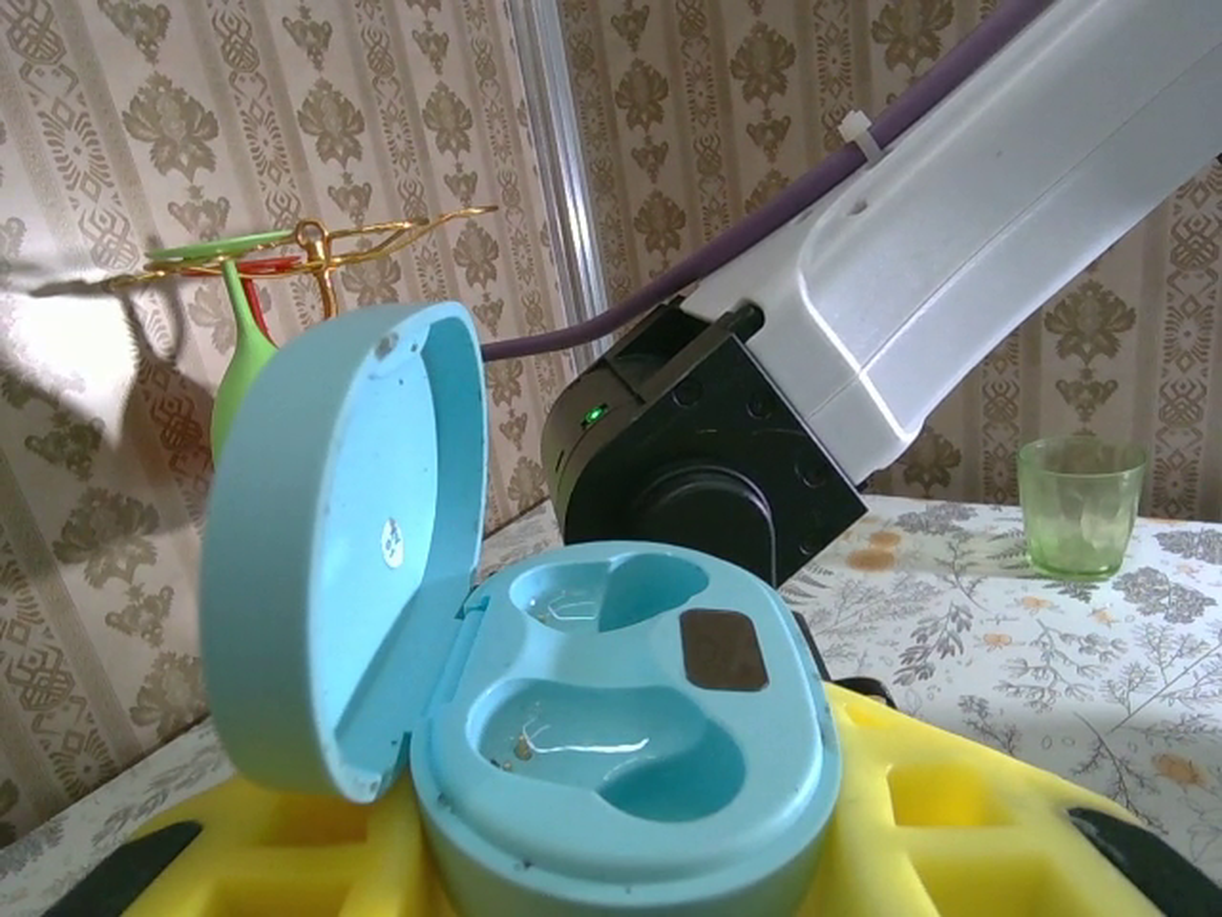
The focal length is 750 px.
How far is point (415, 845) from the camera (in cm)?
6.0
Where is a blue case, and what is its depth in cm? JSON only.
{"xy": [608, 717], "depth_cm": 7.2}
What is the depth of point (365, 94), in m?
0.682
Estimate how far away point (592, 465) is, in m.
0.167
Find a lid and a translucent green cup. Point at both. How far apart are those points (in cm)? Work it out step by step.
Lid: at (346, 505), depth ≈ 7.5 cm
Translucent green cup: at (1079, 482), depth ≈ 52.0 cm
Difference across the image ≈ 35.4 cm
Depth difference = 52.0 − 7.5 = 44.5 cm
Straight-line distance = √(difference across the image² + depth difference²) = √(35.4² + 44.5²) = 56.9 cm
